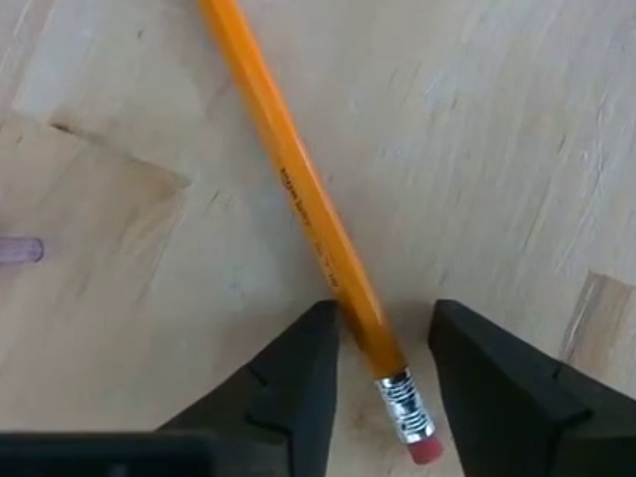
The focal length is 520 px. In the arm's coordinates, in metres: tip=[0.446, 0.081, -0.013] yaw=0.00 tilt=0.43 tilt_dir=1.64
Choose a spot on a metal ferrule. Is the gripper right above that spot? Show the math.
Metal ferrule: at (405, 406)
Going straight down, the gripper lands at: (398, 329)
Error right in the picture: about 0.001 m
Error up in the picture: about -0.015 m
Picture right, in the arm's axes = (cos(yaw), sin(yaw)) = (cos(0.00), sin(0.00)) = (1.000, 0.000)
Picture up, in the arm's axes = (-sin(yaw), cos(yaw)) = (0.000, 1.000)
Move = error right * picture right + error up * picture up = 0.001 * (1.000, 0.000) + (-0.015) * (0.000, 1.000) = (0.001, -0.015) m
Goal = tip + move = (0.446, 0.081) + (0.001, -0.015) = (0.447, 0.066) m
Length of the move = sqrt(0.001^2 + (-0.015)^2) = 0.015 m
Lined up (within 0.02 m)? 0.015 < 0.02, so yes
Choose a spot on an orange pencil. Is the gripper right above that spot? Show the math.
Orange pencil: at (227, 21)
Going straight down, the gripper lands at: (398, 329)
Error right in the picture: about -0.036 m
Error up in the picture: about 0.063 m
Picture right, in the arm's axes = (cos(yaw), sin(yaw)) = (cos(0.00), sin(0.00)) = (1.000, 0.000)
Picture up, in the arm's axes = (-sin(yaw), cos(yaw)) = (0.000, 1.000)
Move = error right * picture right + error up * picture up = -0.036 * (1.000, 0.000) + 0.063 * (0.000, 1.000) = (-0.036, 0.063) m
Goal = tip + move = (0.446, 0.081) + (-0.036, 0.063) = (0.410, 0.144) m
Length of the move = sqrt((-0.036)^2 + 0.063^2) = 0.073 m
Lined up (within 0.02 m)? 0.073 >= 0.02, so no
